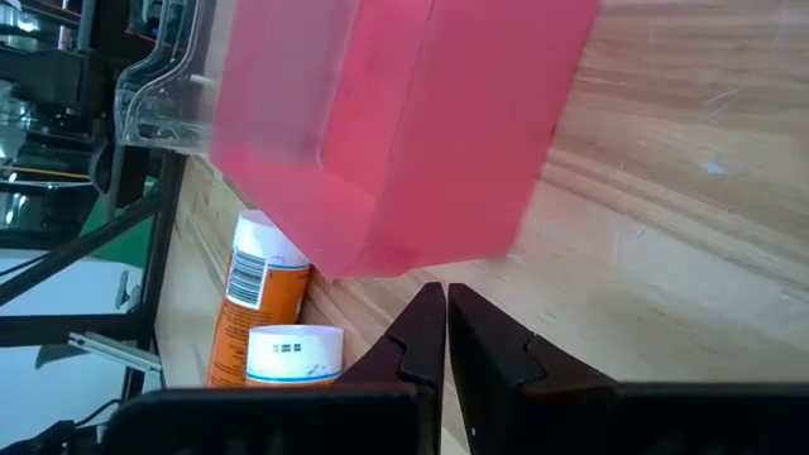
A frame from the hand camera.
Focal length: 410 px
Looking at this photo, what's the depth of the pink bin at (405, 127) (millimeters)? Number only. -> 108
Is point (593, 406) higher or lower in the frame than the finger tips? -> Lower
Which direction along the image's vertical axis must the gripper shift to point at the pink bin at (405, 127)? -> up
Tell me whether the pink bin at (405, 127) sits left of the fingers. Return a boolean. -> True
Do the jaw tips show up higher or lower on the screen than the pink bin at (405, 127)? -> Lower
